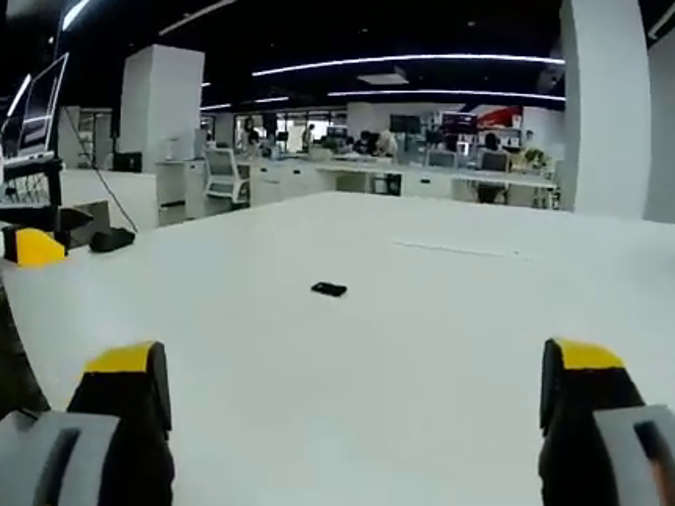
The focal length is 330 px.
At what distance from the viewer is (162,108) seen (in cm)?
434.4

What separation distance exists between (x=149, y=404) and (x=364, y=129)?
5.13 meters

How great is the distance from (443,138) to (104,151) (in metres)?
5.66

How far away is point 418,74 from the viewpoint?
14.889 ft

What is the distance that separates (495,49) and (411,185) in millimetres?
2823

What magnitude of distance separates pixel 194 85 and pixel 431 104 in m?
3.99

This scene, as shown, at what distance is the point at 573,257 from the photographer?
1.747 ft

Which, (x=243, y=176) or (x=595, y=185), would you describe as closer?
(x=595, y=185)

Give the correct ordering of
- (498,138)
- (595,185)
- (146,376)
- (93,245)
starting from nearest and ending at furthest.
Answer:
(146,376) < (93,245) < (595,185) < (498,138)

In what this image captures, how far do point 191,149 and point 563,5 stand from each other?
493.0cm

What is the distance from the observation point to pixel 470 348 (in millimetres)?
293

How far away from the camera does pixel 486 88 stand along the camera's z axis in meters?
4.25

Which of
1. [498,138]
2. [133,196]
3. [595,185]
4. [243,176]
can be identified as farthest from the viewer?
[498,138]

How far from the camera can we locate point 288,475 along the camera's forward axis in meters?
0.16

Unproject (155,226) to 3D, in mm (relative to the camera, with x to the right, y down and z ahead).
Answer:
(-1299, -148, 2112)

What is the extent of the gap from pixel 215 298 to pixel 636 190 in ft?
10.46

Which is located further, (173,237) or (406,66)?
(406,66)

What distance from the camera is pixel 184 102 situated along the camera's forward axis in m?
4.66

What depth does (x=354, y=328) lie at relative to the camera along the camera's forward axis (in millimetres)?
338

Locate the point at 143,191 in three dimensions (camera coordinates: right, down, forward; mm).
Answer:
(-1355, -374, 1990)

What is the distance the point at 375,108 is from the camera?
4.67 metres

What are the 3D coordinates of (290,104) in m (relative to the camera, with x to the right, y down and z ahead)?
(-0.798, -2.408, 4.992)

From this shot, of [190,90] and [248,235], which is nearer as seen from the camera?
[248,235]
